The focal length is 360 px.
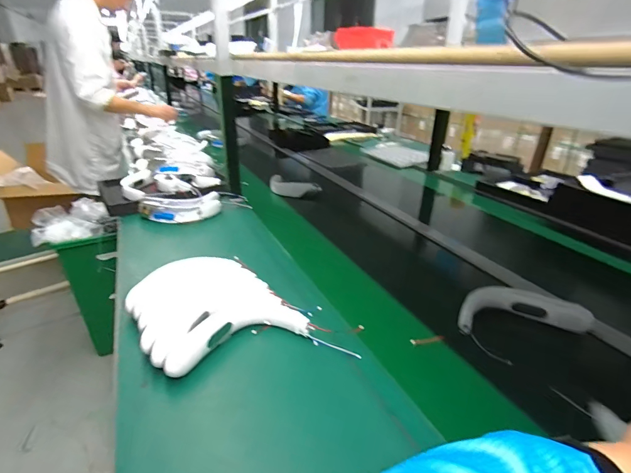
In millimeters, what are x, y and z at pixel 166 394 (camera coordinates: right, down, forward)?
(-215, 228, 512)

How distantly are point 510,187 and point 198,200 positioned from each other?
1165 millimetres

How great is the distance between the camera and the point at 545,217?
1266mm

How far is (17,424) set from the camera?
50.91 inches

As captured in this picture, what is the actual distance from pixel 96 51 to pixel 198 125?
99.8cm

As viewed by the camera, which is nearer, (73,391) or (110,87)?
(73,391)

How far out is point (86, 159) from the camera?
1.713m

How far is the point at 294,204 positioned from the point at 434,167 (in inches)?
27.34

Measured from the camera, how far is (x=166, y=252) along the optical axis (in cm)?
91.1

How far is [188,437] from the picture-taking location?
0.473 meters

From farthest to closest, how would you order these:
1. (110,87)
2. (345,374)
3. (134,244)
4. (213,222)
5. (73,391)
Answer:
(110,87) > (73,391) > (213,222) > (134,244) > (345,374)

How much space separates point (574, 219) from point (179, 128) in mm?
2281

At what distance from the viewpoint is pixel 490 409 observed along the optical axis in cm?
49.2

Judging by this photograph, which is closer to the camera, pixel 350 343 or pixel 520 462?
pixel 520 462

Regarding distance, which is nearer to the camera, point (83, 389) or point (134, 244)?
point (134, 244)

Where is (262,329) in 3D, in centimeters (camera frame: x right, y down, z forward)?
(-9.6, 16.6, 64.0)

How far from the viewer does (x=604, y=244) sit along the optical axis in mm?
1143

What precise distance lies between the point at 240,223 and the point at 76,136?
1.137 meters

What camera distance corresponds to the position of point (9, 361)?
60.20 inches

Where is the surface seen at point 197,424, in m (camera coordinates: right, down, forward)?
(-0.162, 0.258, 0.490)

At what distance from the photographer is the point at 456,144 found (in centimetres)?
177.6

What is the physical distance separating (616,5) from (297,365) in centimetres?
56.3

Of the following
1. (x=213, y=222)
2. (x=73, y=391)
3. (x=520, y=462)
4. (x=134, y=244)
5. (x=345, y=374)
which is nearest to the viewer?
(x=520, y=462)
